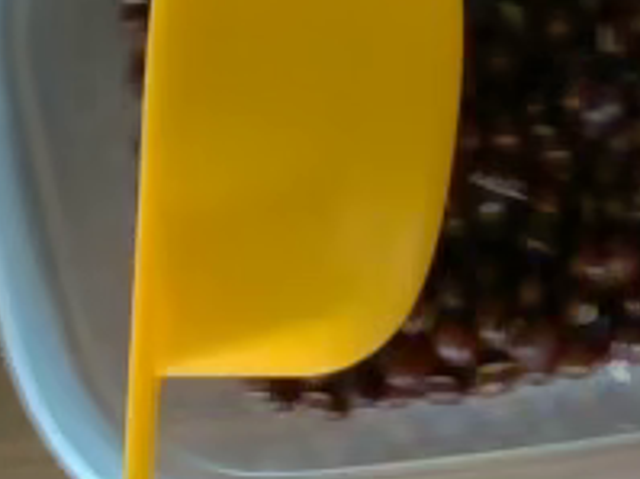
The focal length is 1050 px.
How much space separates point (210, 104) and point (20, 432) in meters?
0.204

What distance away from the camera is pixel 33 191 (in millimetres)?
160

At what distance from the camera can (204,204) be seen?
0.100 m

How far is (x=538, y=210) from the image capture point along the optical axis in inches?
5.65

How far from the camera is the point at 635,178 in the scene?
0.447ft

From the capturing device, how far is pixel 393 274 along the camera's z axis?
0.108 m

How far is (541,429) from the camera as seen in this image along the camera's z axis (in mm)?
146

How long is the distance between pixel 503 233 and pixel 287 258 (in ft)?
0.168

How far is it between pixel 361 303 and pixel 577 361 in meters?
0.048

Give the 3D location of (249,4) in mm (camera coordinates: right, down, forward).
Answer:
(-7, -23, 102)

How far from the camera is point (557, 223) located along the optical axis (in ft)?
0.467

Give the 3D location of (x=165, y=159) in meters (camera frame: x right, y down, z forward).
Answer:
(-0.015, -0.008, 0.099)

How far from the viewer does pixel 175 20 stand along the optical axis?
100 millimetres

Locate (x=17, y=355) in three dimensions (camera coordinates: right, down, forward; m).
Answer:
(-0.046, 0.018, 0.155)

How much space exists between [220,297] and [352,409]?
0.064 meters

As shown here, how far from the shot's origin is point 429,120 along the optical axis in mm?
108

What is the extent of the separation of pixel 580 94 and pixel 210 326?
62 millimetres
